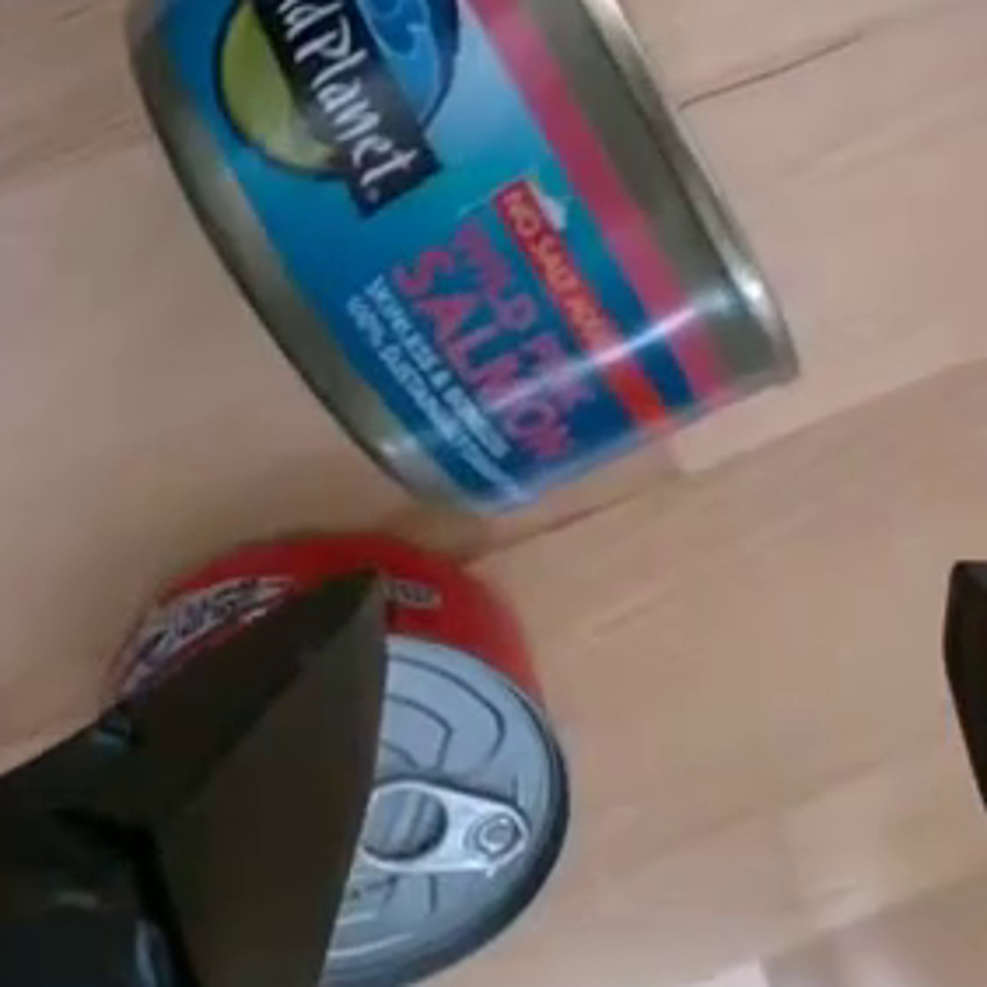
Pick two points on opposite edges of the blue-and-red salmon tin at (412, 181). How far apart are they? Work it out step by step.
Actual size ≈ 4.4 cm
Endpoints: (233, 278), (637, 61)
Size in the image = √((637 - 233)² + (278 - 61)²) = 459 px
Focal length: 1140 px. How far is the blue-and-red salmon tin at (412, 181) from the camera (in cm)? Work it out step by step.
Depth = focal length × actual size / size in the image = 1140 × 4.4 / 459 = 10.9 cm
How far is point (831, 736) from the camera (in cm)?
25.6
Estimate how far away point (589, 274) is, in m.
0.111
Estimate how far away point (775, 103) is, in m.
0.193
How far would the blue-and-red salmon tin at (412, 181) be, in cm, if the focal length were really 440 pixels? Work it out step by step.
Depth = focal length × actual size / size in the image = 440 × 4.4 / 459 = 4.2 cm
